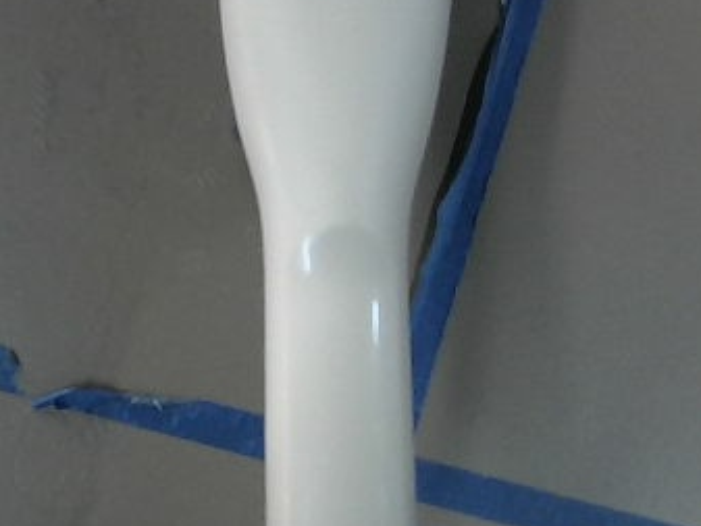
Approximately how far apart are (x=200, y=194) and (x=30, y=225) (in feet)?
0.123

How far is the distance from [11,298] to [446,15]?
11.0 cm

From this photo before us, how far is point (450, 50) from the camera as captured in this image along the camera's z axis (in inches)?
8.29

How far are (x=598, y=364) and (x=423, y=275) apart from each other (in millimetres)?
45

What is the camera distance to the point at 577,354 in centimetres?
22.1

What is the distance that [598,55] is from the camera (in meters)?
0.215

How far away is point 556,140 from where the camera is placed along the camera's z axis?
215 mm

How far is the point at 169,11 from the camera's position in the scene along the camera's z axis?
0.203 meters

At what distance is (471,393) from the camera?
0.218 metres

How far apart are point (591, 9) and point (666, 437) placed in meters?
0.097

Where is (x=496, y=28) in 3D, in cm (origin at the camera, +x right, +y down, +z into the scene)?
(3.1, -5.0, 21.1)

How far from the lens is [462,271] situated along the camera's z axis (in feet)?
0.706

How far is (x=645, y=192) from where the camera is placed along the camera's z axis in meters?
0.219

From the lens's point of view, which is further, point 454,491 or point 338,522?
point 454,491

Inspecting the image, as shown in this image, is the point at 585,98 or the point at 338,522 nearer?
the point at 338,522

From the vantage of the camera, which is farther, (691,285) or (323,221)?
(691,285)

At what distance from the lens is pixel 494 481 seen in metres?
0.221

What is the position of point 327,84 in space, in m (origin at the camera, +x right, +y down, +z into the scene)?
(-0.004, -0.027, 0.149)

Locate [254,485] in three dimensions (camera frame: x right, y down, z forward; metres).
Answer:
(-0.021, 0.050, 0.215)

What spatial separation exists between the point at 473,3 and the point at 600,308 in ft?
0.239

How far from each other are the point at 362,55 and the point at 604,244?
92 millimetres
